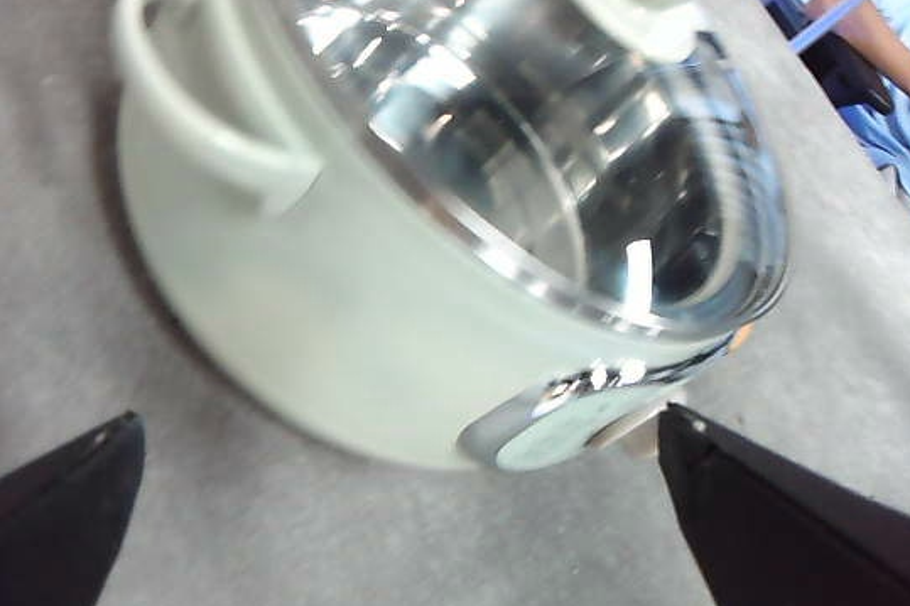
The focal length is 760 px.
the lid at 524,124 side-to-side offset from the fingertips - right: 6.2 centimetres
remaining stroke from the fingertips to the lid at 524,124 - 28.3 centimetres
distance from fingertips to the pot at 341,328 - 9.9 centimetres
